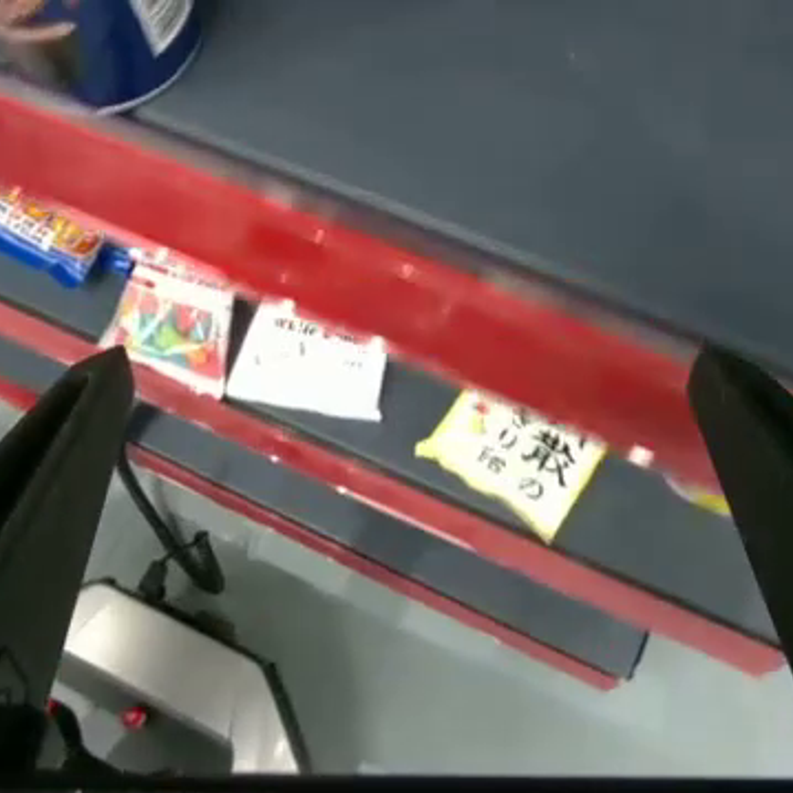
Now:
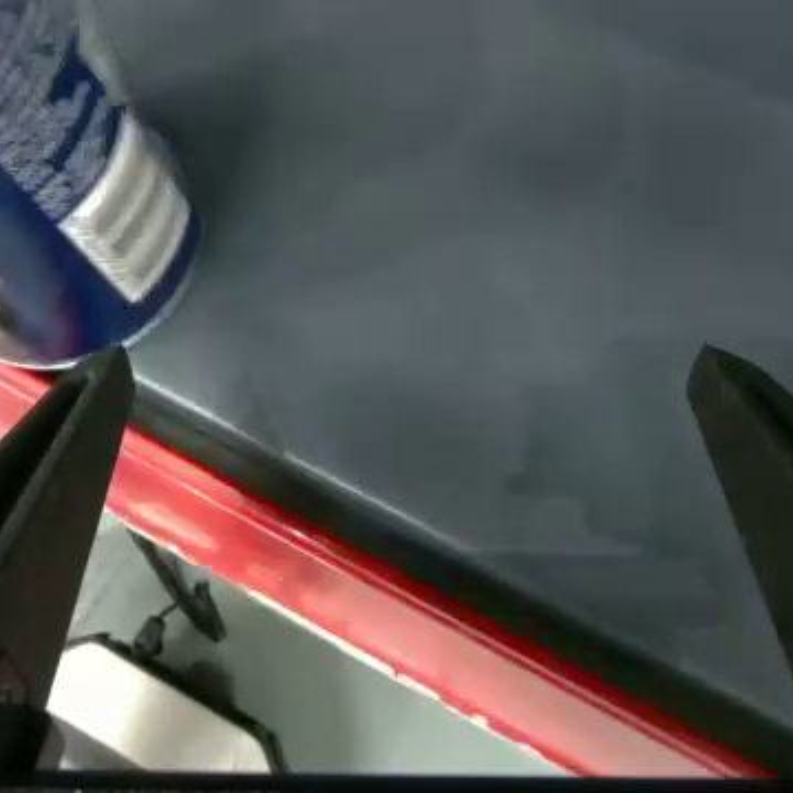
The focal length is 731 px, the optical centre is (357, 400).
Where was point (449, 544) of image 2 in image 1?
[380, 193]
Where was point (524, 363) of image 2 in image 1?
[430, 86]
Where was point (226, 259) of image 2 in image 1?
[221, 35]
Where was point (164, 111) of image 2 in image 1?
out of view
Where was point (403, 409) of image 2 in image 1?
[347, 117]
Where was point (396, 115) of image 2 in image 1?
out of view
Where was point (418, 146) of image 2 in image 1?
out of view
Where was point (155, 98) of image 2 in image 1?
out of view
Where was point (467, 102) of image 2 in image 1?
out of view
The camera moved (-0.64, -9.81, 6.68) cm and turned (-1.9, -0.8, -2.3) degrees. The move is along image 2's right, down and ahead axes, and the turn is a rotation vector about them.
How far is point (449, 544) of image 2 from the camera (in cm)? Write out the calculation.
Same point in image 1: (380, 193)
Lens distortion: small
With the camera's turn undone = (380, 193) rotated by (1.9, 0.8, 2.3) degrees = (399, 168)
Parallax in y = 168 - 544 = -376 px
Pixels from centre = 168 - 400 = -232 px
Depth = (focal length × move down - pixels from centre × move ahead) / parallax = (731 × (-9.81) - (-232) × 6.68) / (-376) = (-7171.11 - (-1549.76)) / (-376) = -5621.35 / (-376) = 15.0 cm
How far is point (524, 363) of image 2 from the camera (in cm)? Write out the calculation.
Same point in image 1: (430, 86)
Lens distortion: small
With the camera's turn undone = (430, 86) rotated by (1.9, 0.8, 2.3) degrees = (455, 60)
Parallax in y = 60 - 363 = -303 px
Pixels from centre = 60 - 400 = -340 px
Depth = (focal length × move down - pixels from centre × move ahead) / parallax = (731 × (-9.81) - (-340) × 6.68) / (-303) = (-7171.11 - (-2271.2)) / (-303) = -4899.91 / (-303) = 16.2 cm
